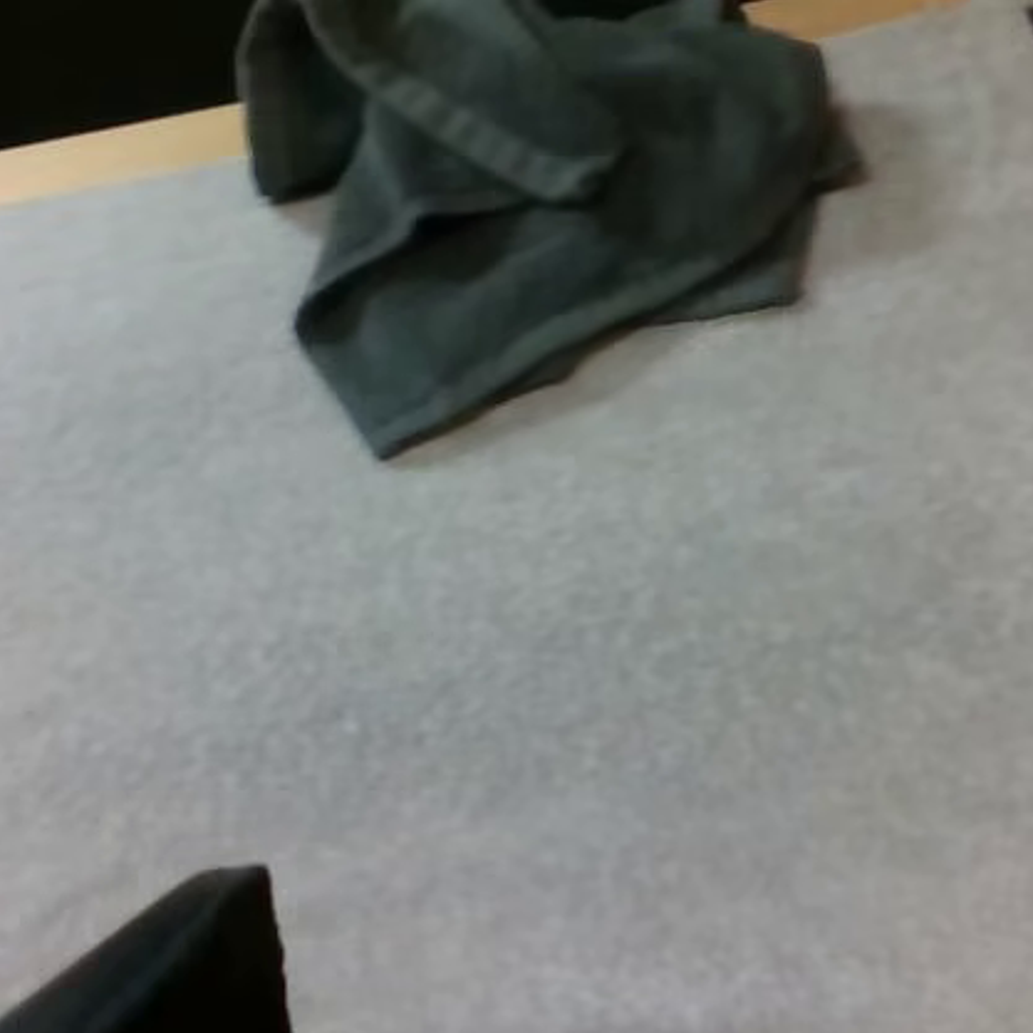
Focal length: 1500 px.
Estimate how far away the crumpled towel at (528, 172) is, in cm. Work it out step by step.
Real span ~ 19.7 cm
Edges: (328, 227), (827, 91)
Span in the image = sqrt((827 - 328)**2 + (227 - 91)**2) = 517 px
Depth = focal length * real span / span in the image = 1500 * 19.7 / 517 = 57.2 cm
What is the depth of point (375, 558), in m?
0.490
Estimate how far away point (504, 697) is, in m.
0.442
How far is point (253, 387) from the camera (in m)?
0.563
